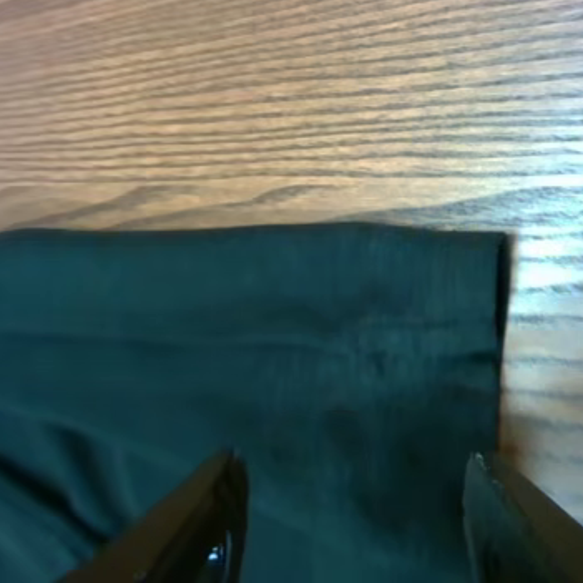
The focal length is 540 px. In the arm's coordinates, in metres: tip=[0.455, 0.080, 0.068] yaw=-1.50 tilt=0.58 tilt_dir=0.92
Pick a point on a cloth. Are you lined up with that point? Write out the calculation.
Cloth: at (57, 359)
Where the gripper would land: (466, 385)
Error right in the image ≈ -0.189 m
Error up in the image ≈ -0.011 m (measured in the arm's xy plane; from this camera angle, the point appears above the landing spot)
Image right, in the arm's axes = (cos(yaw), sin(yaw)) = (cos(-1.50), sin(-1.50)) = (0.071, -0.997)
Image up, in the arm's axes = (-sin(yaw), cos(yaw)) = (0.997, 0.071)
Move = error right × image right + error up × image up = -0.189 × (0.071, -0.997) + (-0.011) × (0.997, 0.071) = (-0.024, 0.188) m
Target = tip + move = (0.455, 0.080) + (-0.024, 0.188) = (0.431, 0.268) m
Distance to move = √((-0.024)² + 0.188²) = 0.190 m
Lined up (within 0.02 m)? 0.190 ≥ 0.02, so no
